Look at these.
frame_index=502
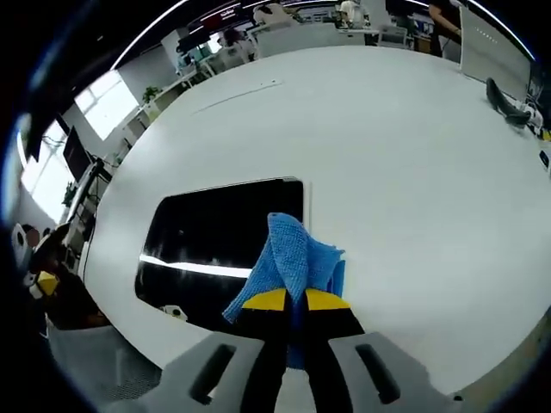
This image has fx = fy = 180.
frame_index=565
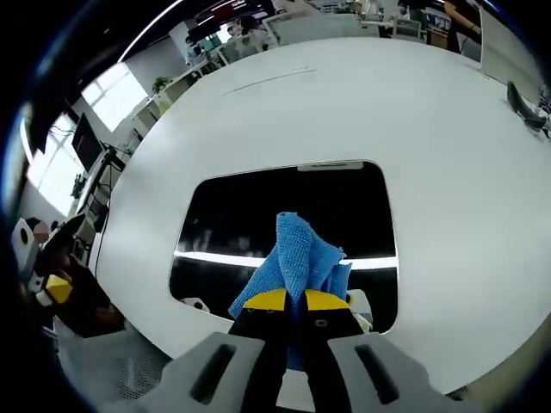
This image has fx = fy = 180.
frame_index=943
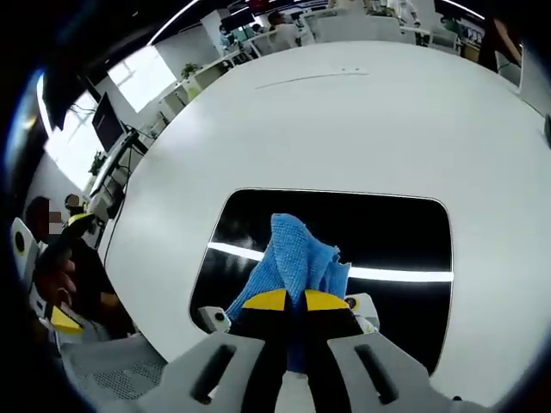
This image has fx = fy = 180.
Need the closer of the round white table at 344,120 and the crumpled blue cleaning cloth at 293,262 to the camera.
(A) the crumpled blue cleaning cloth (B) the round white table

A

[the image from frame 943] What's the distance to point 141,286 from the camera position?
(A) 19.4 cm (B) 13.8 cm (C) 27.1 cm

A

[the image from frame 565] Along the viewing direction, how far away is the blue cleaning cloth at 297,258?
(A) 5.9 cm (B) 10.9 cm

B

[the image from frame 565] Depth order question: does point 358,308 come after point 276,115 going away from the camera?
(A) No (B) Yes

A

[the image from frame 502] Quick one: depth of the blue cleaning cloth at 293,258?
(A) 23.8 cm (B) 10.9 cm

B

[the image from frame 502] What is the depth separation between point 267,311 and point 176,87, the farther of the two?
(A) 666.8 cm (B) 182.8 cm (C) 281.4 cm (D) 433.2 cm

C

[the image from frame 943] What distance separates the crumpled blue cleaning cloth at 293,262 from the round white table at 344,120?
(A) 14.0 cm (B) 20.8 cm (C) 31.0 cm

B

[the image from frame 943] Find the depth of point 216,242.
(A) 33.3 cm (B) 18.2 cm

B

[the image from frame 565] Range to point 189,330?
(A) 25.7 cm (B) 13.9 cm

B

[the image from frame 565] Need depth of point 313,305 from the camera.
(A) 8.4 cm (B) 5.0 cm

A

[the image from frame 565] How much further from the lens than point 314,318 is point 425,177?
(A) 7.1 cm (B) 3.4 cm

A

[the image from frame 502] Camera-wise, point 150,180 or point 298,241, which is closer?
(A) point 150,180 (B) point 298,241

B

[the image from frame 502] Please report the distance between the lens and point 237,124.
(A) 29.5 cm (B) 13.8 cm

A

